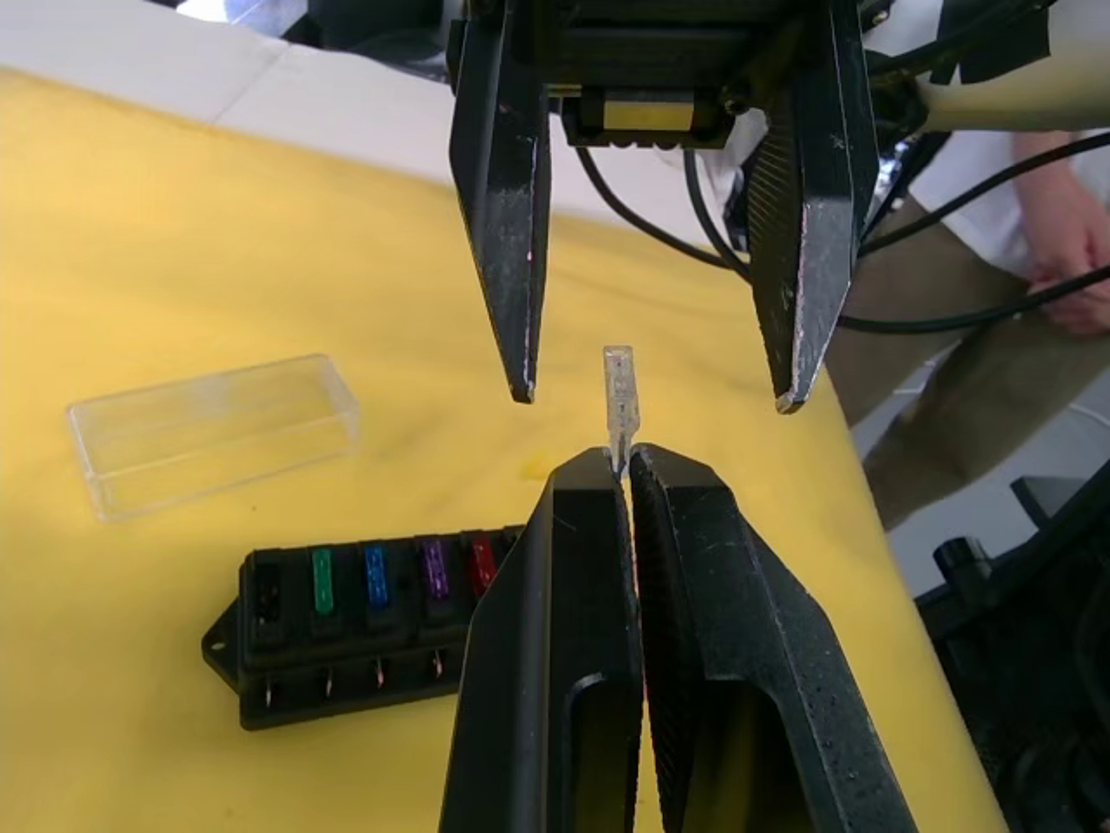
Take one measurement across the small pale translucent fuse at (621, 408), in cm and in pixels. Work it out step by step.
Real size ≈ 1.8 cm
Edges: (618, 345), (625, 473)
Size in the image = √((625 − 618)² + (473 − 345)²) = 128 px
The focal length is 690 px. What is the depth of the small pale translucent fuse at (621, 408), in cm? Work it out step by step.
Depth = focal length × real size ÷ size in the image = 690 × 1.8 ÷ 128 = 9.7 cm
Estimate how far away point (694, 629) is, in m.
0.063
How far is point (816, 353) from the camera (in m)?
0.098
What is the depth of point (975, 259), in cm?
80.4
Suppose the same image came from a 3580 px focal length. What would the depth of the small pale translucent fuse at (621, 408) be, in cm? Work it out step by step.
Depth = focal length × real size ÷ size in the image = 3580 × 1.8 ÷ 128 = 50.3 cm
